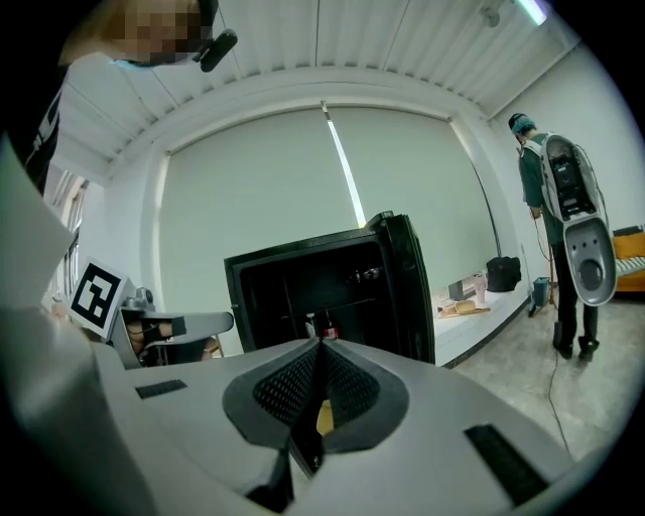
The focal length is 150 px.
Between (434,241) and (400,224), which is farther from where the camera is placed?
(434,241)

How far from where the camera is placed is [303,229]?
3.445ft

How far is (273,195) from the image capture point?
1.06 metres

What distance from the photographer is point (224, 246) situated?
1011 millimetres

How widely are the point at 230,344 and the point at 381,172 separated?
1798 millimetres

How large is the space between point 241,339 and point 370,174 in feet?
4.30

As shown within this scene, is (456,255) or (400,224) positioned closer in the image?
(400,224)

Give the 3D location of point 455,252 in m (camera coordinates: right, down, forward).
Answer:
(1.183, -0.066, 1.112)

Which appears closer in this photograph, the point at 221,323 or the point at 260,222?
the point at 221,323

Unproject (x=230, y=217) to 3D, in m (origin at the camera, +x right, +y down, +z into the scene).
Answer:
(-0.700, -0.323, 1.029)

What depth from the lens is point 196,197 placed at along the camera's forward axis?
1026 mm

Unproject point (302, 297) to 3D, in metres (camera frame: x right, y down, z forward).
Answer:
(-0.082, 0.156, 0.611)

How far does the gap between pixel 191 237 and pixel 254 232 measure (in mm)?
566

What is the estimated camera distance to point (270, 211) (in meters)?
1.05

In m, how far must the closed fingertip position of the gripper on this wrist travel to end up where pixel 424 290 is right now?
0.24

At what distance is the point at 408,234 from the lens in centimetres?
25.6

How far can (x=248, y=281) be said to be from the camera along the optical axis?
338 millimetres

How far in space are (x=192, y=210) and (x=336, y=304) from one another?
1.35 metres

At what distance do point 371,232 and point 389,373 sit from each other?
0.29 m

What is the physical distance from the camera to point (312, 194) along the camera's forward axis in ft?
3.52

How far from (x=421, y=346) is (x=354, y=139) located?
4.982 feet

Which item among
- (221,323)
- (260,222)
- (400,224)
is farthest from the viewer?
(260,222)

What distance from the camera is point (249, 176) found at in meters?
1.06

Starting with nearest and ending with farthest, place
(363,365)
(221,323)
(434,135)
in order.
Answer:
(363,365) < (221,323) < (434,135)

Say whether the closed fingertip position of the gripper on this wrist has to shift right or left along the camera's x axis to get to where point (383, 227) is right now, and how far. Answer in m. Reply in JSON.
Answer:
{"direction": "right", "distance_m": 0.129}

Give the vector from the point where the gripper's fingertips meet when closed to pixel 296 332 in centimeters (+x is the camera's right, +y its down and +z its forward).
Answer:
(-9.8, 23.9, 47.1)

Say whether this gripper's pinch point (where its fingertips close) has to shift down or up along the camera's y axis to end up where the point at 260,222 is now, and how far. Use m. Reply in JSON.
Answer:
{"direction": "up", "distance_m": 0.325}
